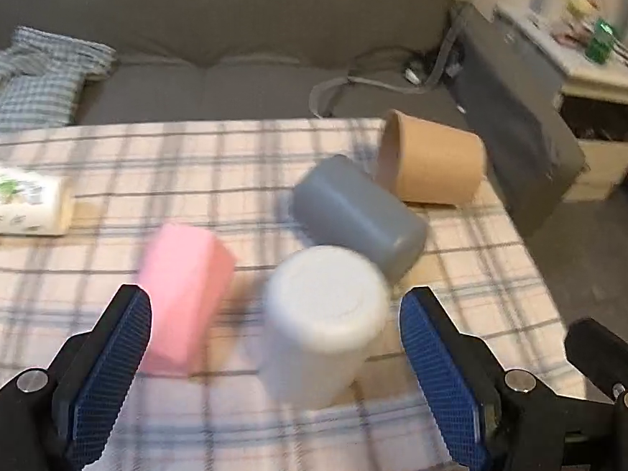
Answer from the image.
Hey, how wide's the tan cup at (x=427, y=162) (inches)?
About 3 in across.
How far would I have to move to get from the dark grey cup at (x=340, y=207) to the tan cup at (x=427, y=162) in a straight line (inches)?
Approximately 4 in.
